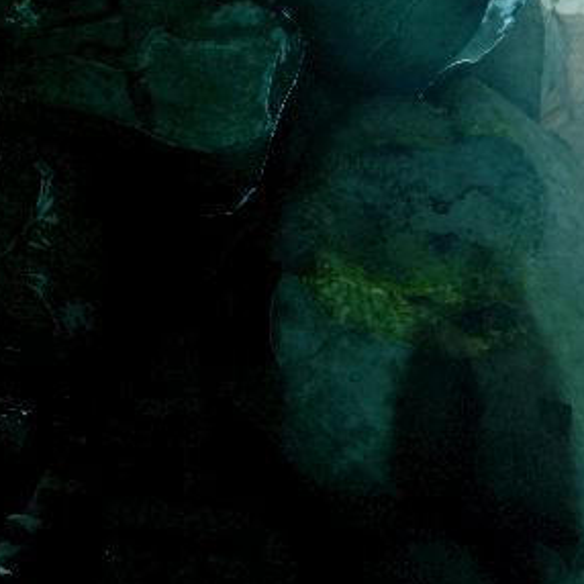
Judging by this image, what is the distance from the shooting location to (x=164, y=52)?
20.0 ft

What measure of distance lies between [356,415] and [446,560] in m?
1.34

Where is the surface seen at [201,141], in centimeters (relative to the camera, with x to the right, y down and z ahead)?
(-93, -153, 640)

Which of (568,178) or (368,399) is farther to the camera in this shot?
(568,178)

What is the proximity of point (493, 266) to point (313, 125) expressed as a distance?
264 centimetres

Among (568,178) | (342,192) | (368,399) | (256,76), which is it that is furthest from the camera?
(568,178)

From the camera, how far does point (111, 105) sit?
5.93 meters

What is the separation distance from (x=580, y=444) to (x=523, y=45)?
224 inches

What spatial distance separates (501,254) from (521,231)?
1.32ft

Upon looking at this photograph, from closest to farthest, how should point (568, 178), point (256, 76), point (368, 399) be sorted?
point (368, 399)
point (256, 76)
point (568, 178)

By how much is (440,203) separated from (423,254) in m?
0.73

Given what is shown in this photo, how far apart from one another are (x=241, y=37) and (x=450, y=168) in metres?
2.83

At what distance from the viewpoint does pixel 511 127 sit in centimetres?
791

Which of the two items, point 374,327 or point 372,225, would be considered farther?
point 372,225

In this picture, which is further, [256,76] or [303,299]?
[256,76]

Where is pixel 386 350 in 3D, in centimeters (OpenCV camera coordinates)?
(76, 45, 581)

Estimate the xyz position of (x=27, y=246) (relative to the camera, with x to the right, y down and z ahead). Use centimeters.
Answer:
(-267, -47, 629)

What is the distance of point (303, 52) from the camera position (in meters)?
7.27

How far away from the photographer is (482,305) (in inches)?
253

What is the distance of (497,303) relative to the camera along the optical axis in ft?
21.2

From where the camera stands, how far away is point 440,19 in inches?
271

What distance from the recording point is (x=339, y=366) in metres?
5.85

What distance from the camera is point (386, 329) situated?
5919 mm
